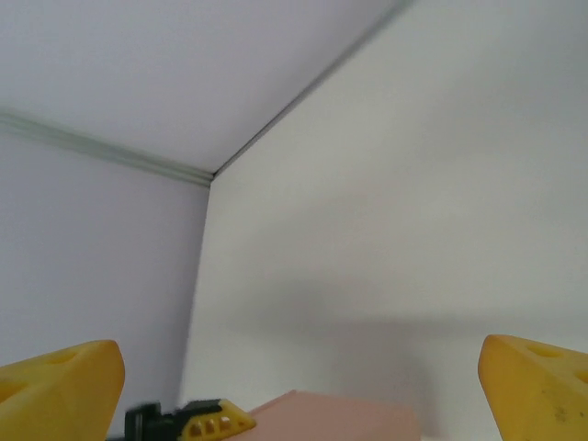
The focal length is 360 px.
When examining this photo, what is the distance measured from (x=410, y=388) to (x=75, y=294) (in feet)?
2.25

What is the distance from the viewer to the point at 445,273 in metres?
0.30

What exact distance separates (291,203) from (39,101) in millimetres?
540

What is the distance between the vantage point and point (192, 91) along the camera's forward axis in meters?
0.62

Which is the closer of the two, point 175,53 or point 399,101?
point 399,101

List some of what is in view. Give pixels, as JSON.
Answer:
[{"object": "paper box", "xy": [340, 418]}]

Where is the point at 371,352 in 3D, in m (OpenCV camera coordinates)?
(0.073, 0.129, 0.348)

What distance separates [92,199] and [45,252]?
140mm

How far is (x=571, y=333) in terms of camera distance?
0.716 ft

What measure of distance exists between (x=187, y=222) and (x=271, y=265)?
409mm

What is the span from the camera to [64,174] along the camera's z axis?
76.4 cm

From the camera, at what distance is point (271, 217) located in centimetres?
59.5

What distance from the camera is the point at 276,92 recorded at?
60.6cm

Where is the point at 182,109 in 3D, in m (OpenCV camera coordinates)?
(-0.214, -0.207, 0.673)

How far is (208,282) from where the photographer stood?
767mm

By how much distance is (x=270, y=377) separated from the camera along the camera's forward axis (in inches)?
19.10

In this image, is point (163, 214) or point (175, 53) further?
point (163, 214)

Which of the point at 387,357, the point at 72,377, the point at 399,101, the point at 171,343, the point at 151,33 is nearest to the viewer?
the point at 72,377
